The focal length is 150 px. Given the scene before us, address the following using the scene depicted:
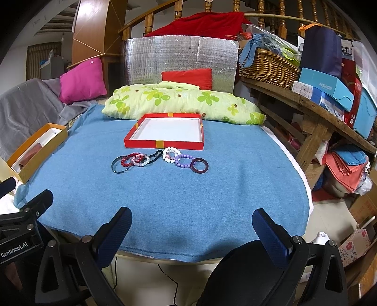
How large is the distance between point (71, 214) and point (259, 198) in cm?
49.6

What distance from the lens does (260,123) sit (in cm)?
71.0

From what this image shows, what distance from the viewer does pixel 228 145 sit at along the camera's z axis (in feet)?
1.67

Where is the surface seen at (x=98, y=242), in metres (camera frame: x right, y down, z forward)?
(-0.052, 0.043, 0.061)

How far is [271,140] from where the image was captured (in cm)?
58.5

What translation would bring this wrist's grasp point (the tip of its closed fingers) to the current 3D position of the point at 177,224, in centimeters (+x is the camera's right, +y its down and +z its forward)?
(-3.0, 8.7, 16.0)

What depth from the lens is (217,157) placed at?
1.448ft

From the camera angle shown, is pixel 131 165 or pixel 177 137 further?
pixel 177 137

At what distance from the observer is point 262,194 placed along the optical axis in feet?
1.14

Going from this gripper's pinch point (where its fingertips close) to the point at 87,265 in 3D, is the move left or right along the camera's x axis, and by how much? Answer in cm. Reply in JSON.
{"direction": "left", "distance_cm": 4.9}

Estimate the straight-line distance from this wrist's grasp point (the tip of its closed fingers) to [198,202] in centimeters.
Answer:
19.7

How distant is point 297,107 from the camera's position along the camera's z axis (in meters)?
0.45

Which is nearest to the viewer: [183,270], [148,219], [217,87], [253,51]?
[148,219]

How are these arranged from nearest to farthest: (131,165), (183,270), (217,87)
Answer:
1. (131,165)
2. (183,270)
3. (217,87)

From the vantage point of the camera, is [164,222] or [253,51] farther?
[253,51]

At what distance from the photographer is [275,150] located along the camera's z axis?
20.11 inches

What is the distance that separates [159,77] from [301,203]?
1.31m

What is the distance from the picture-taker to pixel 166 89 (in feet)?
2.20

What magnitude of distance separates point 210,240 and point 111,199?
250 millimetres

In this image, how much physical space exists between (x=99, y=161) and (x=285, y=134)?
116.3 cm

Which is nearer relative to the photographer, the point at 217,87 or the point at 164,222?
the point at 164,222

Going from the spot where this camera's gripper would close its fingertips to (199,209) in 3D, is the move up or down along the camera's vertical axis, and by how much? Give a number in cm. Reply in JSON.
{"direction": "down", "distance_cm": 5.9}

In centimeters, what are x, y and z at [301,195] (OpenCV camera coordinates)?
(34.3, 9.2, 35.0)

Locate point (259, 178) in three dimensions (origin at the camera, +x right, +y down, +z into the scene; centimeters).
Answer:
(19.5, 3.7, 38.2)

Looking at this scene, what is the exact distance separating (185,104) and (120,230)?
24.84 inches

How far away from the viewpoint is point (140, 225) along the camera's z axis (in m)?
0.28

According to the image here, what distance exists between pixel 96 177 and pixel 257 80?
985 millimetres
